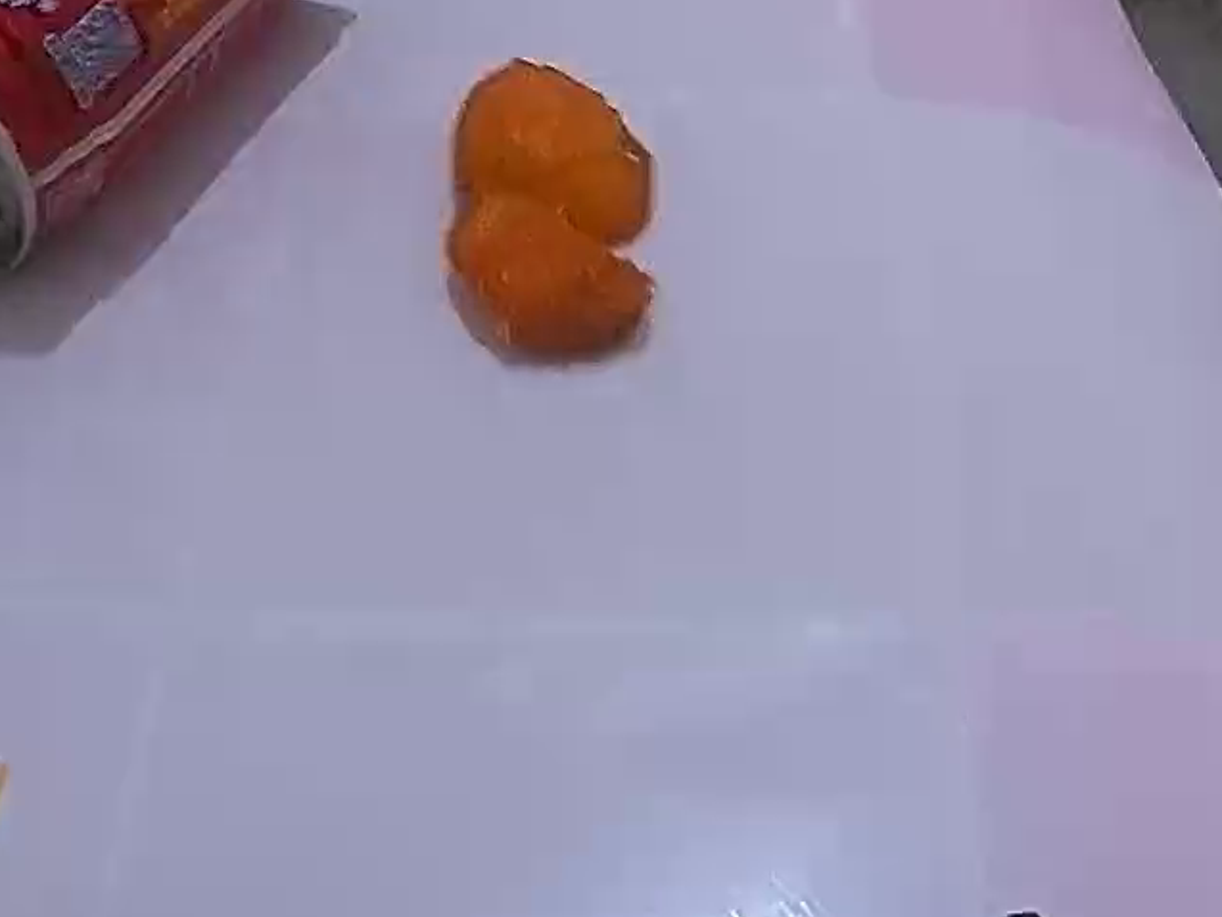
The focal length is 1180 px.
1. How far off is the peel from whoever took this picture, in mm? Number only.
158
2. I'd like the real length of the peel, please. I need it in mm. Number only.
31
